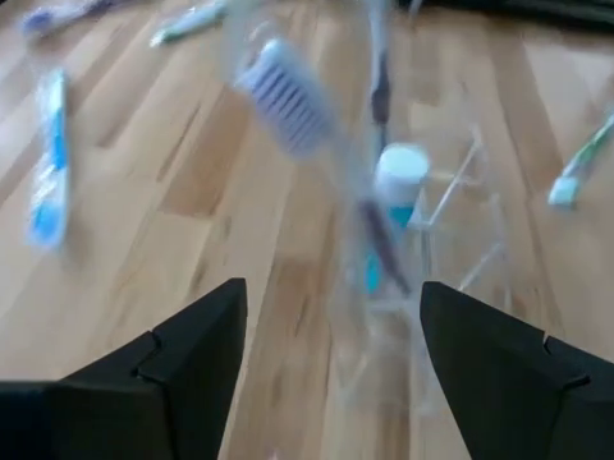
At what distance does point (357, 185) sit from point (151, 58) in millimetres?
232

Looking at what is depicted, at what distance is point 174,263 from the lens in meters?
0.253

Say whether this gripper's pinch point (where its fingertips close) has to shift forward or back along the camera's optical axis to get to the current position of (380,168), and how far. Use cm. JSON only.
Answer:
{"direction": "forward", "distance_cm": 7.9}

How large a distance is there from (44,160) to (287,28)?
276 millimetres

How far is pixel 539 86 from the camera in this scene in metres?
0.425

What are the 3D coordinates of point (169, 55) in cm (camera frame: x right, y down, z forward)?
(-12.9, -16.4, 38.6)

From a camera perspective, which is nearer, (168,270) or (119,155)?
(168,270)

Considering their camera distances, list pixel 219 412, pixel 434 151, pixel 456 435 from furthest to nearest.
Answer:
pixel 434 151 → pixel 456 435 → pixel 219 412

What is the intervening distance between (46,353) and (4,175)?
0.461 ft

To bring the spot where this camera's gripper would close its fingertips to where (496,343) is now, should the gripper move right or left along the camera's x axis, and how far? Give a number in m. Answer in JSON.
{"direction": "right", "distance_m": 0.026}

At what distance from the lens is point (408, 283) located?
0.865 feet

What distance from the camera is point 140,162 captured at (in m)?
0.300

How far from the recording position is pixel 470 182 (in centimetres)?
32.8

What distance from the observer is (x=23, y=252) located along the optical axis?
0.245m

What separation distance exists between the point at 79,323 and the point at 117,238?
5.9cm

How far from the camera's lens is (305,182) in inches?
12.08

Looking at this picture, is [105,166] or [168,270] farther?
[105,166]

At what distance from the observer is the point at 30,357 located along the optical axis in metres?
0.210

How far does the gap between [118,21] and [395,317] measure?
0.394m

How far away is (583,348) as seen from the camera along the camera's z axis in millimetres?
250

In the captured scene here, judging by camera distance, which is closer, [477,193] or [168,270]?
[168,270]

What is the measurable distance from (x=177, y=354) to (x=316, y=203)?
0.235 m

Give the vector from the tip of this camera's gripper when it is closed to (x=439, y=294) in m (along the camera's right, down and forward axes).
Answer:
(0.023, -0.005, -0.012)

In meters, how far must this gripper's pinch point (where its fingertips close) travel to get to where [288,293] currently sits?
0.143

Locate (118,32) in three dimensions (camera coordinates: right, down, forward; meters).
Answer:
(-0.184, -0.193, 0.400)

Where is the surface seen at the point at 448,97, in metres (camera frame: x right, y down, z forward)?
(0.134, -0.126, 0.395)

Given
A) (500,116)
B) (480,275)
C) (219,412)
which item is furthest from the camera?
(500,116)
